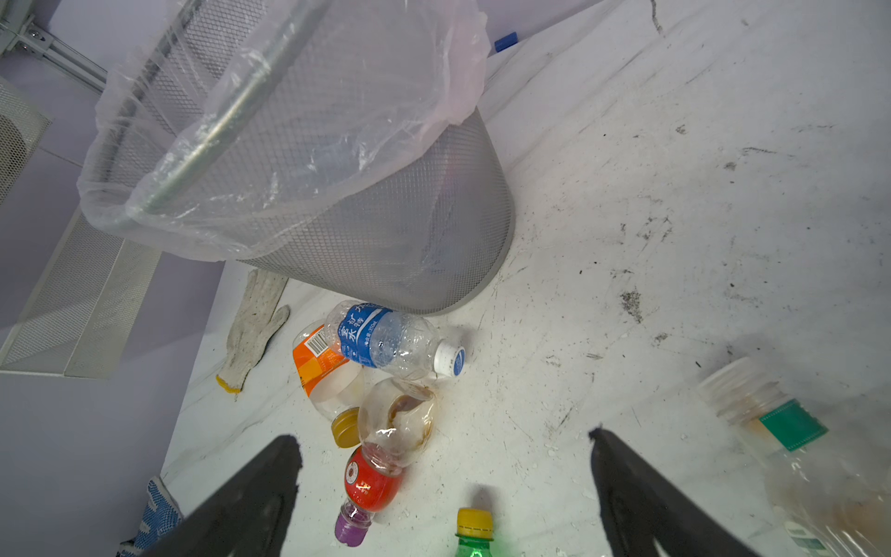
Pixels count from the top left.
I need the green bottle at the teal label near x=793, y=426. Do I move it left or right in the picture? right
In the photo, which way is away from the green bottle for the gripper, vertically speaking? up
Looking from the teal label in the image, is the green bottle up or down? down
